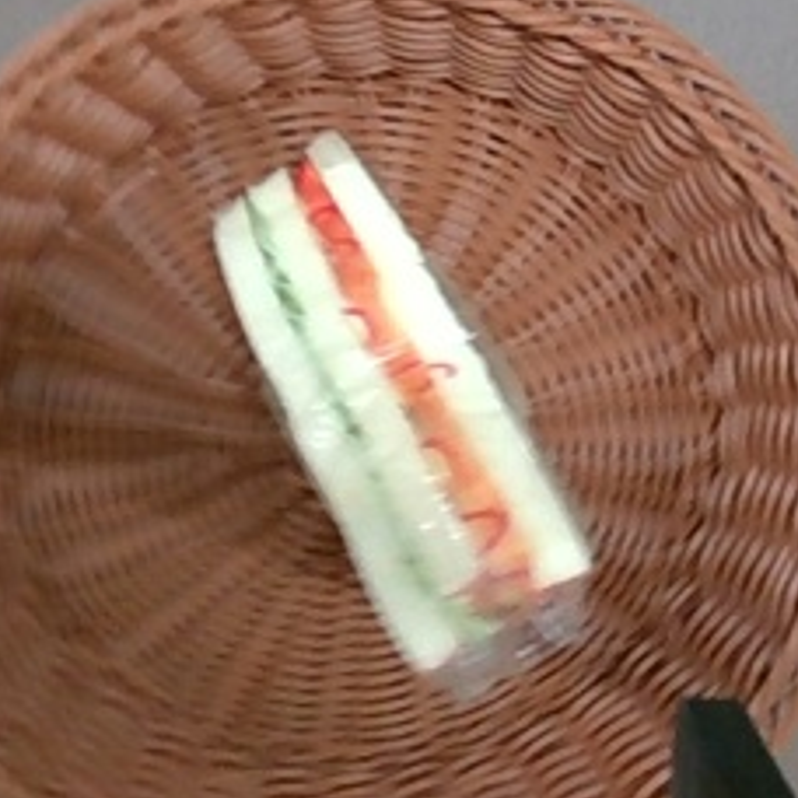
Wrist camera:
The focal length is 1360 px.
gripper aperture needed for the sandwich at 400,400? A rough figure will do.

0.05 m.

